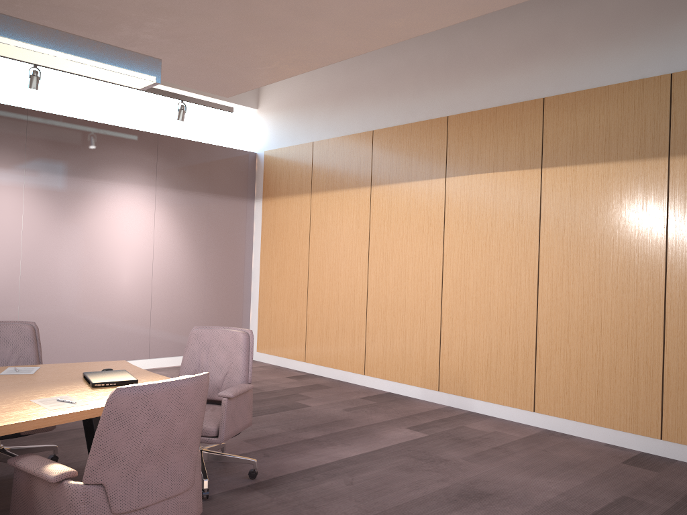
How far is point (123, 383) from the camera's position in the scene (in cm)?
308

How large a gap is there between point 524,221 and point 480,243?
53 centimetres

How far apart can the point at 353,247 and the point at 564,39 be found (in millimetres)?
3231

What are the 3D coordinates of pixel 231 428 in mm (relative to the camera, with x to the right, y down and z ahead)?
(-685, 1051, 3647)

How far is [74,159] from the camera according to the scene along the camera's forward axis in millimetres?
6985

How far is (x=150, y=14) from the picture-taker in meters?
4.10

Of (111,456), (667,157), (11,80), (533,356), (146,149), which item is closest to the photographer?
(111,456)

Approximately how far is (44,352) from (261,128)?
4180 millimetres

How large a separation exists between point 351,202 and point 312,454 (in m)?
3.59

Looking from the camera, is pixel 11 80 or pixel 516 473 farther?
pixel 11 80

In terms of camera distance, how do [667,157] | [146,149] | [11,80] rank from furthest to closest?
[146,149] → [11,80] → [667,157]

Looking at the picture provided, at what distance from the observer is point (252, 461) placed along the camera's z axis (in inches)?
152

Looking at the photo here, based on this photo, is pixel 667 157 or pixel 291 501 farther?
pixel 667 157

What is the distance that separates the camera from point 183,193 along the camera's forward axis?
26.1 feet

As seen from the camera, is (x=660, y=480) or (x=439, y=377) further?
(x=439, y=377)

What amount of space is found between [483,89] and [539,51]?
648 millimetres

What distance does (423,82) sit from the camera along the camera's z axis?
6.56 m

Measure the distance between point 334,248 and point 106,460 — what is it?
5.47 metres

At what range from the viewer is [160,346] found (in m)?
7.77

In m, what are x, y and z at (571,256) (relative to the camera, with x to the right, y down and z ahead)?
(2.02, -0.01, 5.27)

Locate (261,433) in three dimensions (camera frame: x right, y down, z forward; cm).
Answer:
(-68, 146, 493)

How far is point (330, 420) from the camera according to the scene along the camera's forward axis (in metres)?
5.41

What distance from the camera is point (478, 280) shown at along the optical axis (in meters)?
5.95
